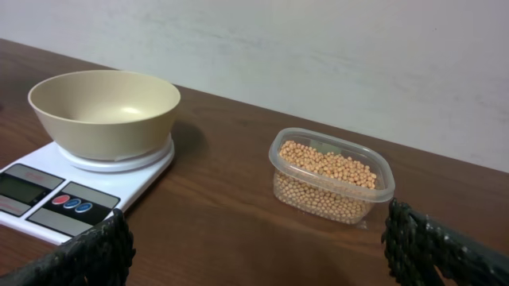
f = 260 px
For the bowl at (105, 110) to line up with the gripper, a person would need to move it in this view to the right.
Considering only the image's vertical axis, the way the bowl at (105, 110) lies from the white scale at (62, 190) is up.
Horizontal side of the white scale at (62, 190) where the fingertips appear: right
